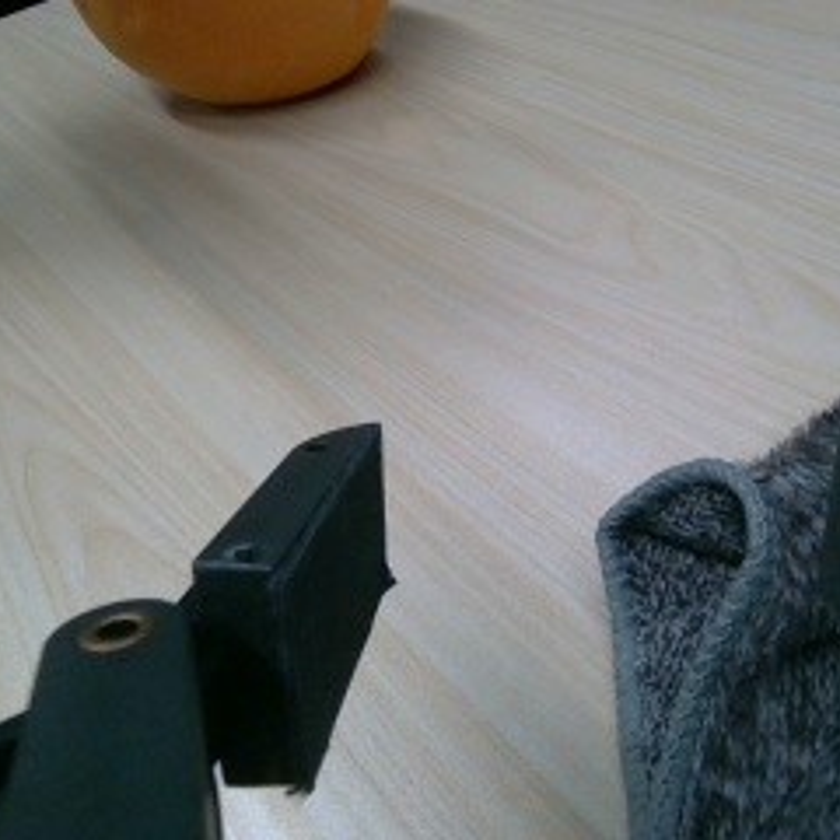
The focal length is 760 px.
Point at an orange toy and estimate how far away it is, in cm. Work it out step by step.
Position in the image: (229, 50)
Edge pixels: (110, 52), (365, 52)
Apparent size = 365 - 110 = 255 px
Real size ~ 10.4 cm
Distance from the camera = focal length * real size / apparent size = 760 * 10.4 / 255 = 31.0 cm
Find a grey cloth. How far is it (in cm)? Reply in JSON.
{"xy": [771, 747], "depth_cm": 13.0}
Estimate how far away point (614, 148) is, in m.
0.283
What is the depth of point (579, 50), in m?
0.343
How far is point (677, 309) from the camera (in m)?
0.220
